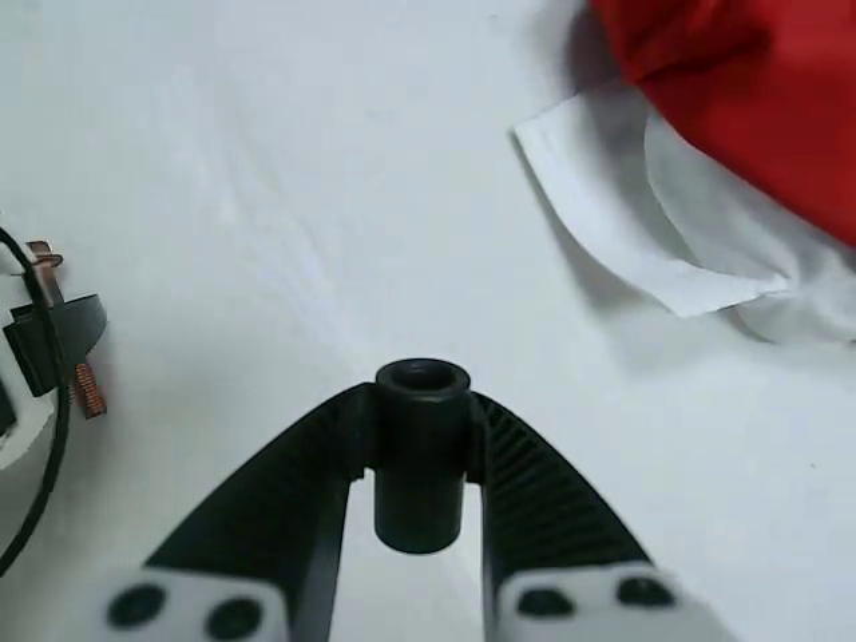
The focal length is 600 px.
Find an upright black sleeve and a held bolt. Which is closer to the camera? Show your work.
Upright black sleeve: at (421, 462), depth ~ 12.6 cm
Held bolt: at (50, 268), depth ~ 24.8 cm
Compare the depths: 12.6 < 24.8
Answer: upright black sleeve
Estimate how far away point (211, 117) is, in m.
0.26
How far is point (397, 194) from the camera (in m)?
0.26
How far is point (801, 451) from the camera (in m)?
0.26
